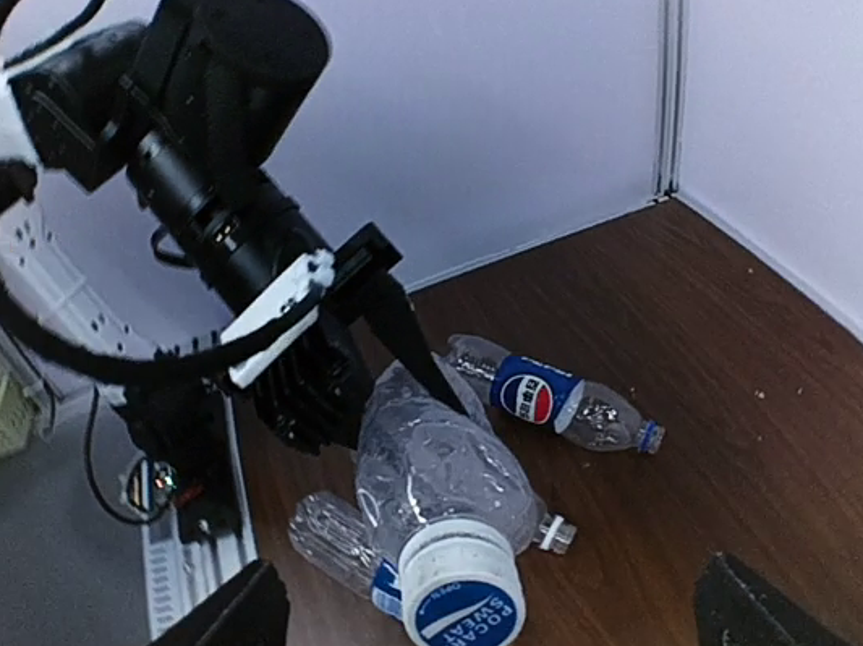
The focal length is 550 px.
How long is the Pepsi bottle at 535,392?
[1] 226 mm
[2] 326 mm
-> [1] 226 mm
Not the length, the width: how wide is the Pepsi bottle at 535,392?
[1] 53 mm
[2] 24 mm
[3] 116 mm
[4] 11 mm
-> [1] 53 mm
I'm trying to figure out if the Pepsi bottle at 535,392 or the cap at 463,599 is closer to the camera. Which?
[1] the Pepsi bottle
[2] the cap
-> [2] the cap
